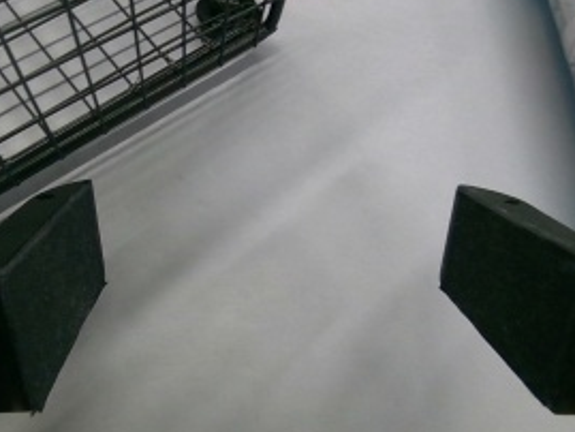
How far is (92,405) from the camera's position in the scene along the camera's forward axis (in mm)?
103

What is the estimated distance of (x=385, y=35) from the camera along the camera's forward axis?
0.159 metres

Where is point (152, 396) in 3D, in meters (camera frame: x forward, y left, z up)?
(0.106, 0.032, -0.043)

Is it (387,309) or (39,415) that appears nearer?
(39,415)

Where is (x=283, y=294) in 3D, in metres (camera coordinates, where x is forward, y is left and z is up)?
(0.121, 0.001, -0.020)

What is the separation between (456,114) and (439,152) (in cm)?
1.6

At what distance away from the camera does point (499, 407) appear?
126mm

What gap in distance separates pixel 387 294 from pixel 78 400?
0.083 m

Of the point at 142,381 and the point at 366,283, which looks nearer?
the point at 142,381

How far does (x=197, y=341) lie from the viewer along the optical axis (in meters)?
0.113

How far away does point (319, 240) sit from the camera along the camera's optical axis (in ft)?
0.422

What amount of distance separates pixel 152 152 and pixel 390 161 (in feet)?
0.229

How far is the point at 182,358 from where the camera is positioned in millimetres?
111

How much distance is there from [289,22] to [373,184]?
2.40 inches

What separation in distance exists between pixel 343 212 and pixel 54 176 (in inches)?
3.14

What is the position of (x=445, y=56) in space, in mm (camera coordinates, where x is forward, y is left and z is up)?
(162, -52, 53)

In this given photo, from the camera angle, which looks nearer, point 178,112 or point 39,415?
point 39,415

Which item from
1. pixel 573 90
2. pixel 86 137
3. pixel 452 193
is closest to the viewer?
pixel 86 137

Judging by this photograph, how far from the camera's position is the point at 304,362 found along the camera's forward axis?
0.117 meters

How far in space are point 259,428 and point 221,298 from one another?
1.28 inches

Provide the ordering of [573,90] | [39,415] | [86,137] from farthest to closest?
[573,90], [86,137], [39,415]

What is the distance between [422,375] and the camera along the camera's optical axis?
0.123m

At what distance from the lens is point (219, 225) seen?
0.124 meters
